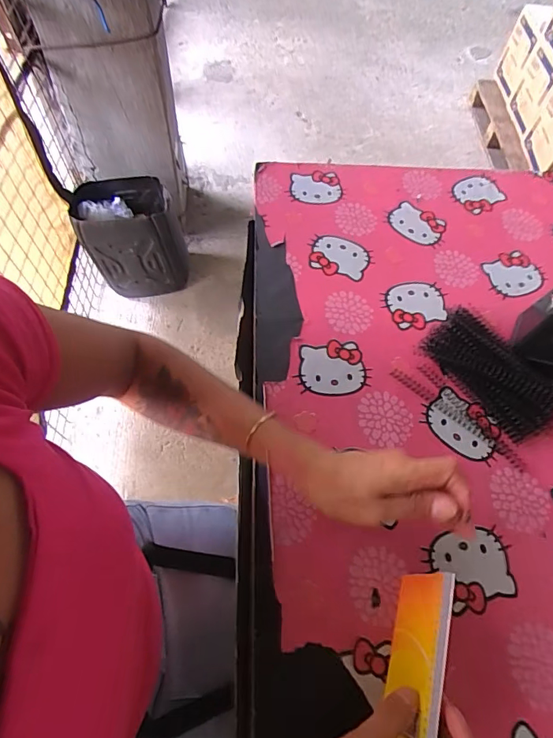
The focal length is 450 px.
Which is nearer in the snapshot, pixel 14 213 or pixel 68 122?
pixel 14 213

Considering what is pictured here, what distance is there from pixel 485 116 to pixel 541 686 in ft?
8.916

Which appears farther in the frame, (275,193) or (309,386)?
(275,193)

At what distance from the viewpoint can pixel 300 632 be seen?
1.347ft

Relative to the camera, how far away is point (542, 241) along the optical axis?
0.687 meters

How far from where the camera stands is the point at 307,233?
0.651 m

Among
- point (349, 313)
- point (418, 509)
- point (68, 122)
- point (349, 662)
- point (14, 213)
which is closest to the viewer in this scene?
point (418, 509)

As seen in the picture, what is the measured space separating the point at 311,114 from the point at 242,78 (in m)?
0.468

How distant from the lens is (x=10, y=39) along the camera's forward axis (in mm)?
1167

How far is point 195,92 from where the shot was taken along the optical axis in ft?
8.083

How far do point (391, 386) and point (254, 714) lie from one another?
1.159 ft

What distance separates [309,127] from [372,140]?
13.46 inches

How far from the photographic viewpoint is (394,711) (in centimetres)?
33.2

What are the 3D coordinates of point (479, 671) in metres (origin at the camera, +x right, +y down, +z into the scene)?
(0.185, 0.276, 0.407)

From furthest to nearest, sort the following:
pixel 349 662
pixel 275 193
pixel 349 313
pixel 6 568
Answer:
pixel 275 193 > pixel 349 313 > pixel 349 662 > pixel 6 568

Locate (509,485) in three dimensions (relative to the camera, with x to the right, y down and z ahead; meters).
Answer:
(0.256, 0.129, 0.491)

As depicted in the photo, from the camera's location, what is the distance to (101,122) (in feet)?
4.640

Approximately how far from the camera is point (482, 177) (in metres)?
0.742

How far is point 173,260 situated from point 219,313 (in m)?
0.257

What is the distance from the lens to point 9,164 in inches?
43.96

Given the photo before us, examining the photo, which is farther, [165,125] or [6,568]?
[165,125]

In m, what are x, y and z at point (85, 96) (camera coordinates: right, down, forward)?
(-0.575, -0.820, 1.341)

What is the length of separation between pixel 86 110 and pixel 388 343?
1331mm
